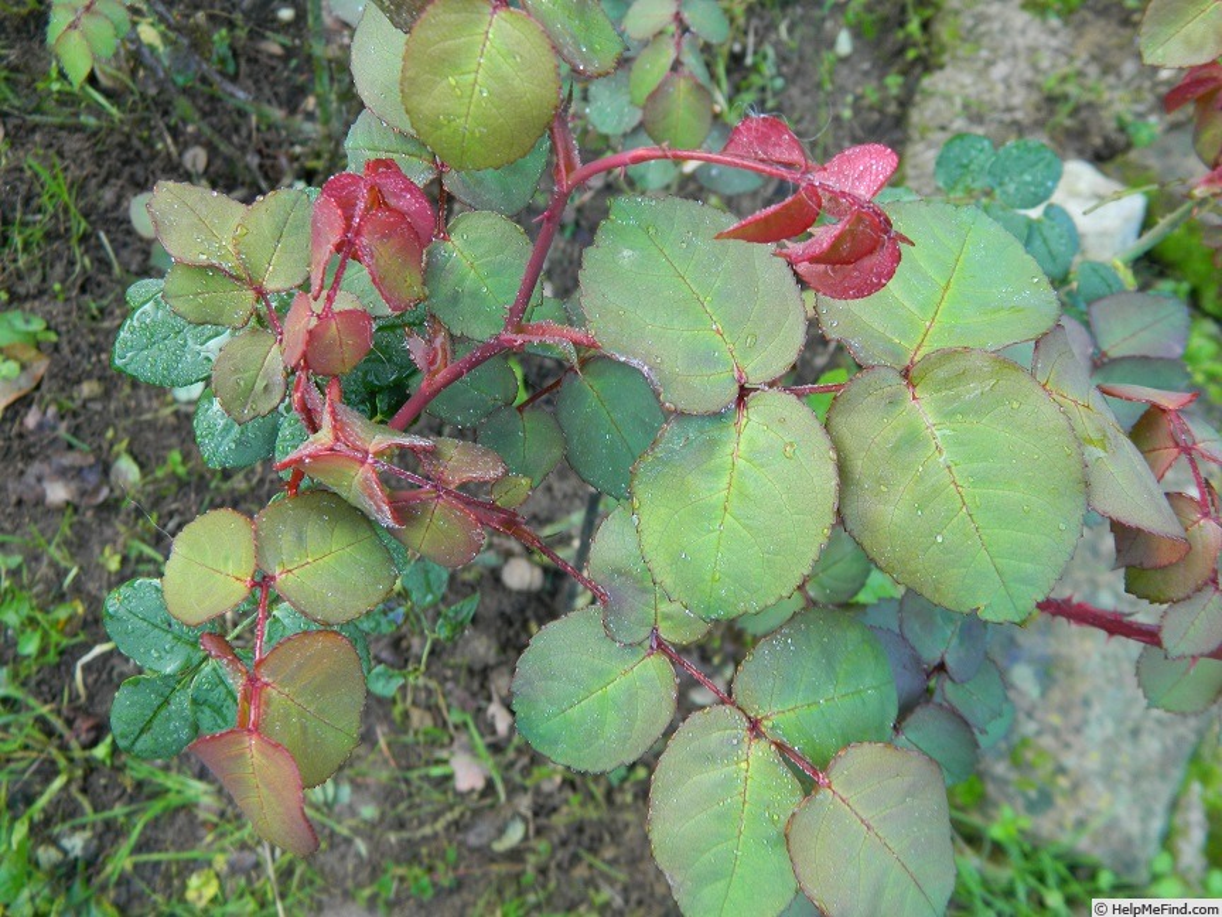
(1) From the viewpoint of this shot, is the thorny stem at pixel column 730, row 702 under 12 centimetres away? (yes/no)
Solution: no
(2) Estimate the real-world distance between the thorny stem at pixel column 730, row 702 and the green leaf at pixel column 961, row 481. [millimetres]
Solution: ~83 millimetres
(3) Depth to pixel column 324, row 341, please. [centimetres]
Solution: ~25.9 centimetres
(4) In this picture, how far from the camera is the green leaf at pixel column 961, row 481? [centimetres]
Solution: ~25.9 centimetres
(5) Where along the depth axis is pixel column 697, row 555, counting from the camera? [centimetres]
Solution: ~26.2 centimetres
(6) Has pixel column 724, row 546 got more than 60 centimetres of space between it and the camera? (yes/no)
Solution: no
